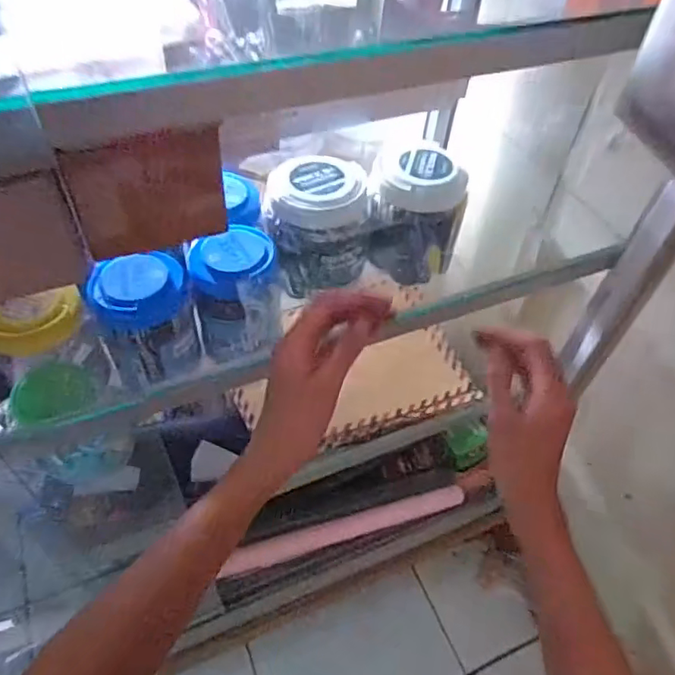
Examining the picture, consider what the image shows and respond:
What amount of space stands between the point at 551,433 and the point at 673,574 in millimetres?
501

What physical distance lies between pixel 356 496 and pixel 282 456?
1.634ft

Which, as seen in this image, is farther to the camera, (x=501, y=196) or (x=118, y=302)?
(x=501, y=196)

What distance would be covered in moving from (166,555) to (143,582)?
0.74 inches

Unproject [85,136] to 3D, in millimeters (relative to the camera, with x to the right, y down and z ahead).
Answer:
(-178, -142, 393)

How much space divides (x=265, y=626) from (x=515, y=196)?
71.8 centimetres

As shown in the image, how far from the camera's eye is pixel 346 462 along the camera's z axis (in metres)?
0.642

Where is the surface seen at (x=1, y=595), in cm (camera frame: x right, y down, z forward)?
(-42.7, 32.9, 70.7)

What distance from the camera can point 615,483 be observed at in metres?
0.744

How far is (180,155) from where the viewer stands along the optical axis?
44.3cm

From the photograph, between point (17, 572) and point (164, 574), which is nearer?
point (164, 574)

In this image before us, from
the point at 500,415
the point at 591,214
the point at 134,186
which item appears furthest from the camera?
the point at 591,214

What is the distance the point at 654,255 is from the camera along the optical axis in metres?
0.480

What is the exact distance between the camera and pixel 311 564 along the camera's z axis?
0.806 meters

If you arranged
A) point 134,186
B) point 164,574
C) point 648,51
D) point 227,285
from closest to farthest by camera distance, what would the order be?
1. point 648,51
2. point 164,574
3. point 134,186
4. point 227,285

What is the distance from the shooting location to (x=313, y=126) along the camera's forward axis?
65.5 centimetres

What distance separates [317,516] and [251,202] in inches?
17.58

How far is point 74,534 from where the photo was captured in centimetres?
73.0

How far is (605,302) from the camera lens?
21.53 inches

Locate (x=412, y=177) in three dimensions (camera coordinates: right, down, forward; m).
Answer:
(0.093, -0.199, 0.688)

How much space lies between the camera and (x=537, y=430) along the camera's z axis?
366mm

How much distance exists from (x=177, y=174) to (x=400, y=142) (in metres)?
0.412

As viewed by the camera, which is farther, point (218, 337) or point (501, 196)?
point (501, 196)
